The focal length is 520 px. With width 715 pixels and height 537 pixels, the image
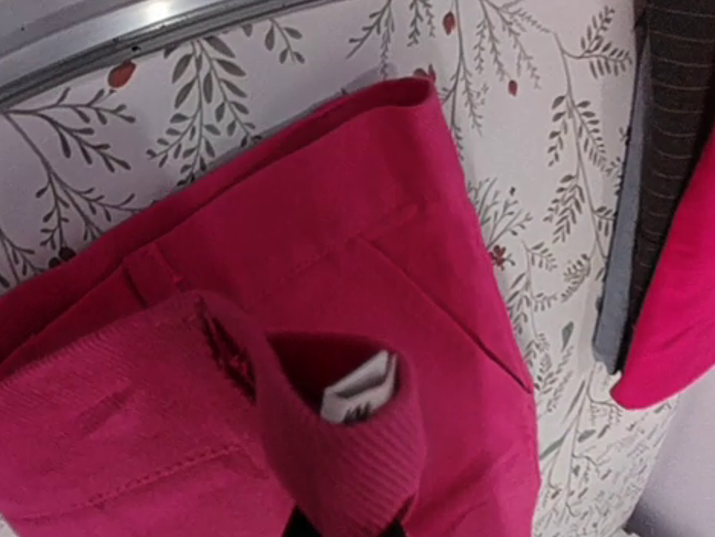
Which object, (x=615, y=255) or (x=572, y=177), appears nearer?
(x=572, y=177)

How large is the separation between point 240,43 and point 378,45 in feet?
0.161

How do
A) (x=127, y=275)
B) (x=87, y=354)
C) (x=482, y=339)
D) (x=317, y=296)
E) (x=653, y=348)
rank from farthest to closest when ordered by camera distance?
(x=653, y=348) > (x=482, y=339) > (x=317, y=296) > (x=127, y=275) > (x=87, y=354)

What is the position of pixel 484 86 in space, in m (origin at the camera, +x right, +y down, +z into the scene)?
(0.051, -0.072, 0.195)

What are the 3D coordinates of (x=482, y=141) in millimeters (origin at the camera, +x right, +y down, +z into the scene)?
(52, -52, 206)

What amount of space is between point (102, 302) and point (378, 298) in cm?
9.4

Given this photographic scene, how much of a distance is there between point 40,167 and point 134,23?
5.0 cm

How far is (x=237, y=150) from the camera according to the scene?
15.8 centimetres

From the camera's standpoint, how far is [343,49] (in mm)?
160

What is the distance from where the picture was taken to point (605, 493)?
0.537 meters

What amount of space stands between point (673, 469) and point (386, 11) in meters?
0.732

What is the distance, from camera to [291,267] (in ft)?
0.546

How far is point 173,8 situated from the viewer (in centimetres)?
13.0

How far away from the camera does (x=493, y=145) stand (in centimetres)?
21.1

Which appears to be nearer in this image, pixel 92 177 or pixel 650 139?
pixel 92 177

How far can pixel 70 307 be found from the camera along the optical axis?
0.460 feet

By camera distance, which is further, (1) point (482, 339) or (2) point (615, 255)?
(2) point (615, 255)

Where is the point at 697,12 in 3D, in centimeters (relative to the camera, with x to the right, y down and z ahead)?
(15.0, -10.9, 17.5)

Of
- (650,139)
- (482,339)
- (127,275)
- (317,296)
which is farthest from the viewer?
(650,139)

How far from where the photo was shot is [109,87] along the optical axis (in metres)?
0.130

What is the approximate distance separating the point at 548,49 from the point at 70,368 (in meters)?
0.218

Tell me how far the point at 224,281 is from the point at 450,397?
0.107 m

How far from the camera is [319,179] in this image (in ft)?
0.530
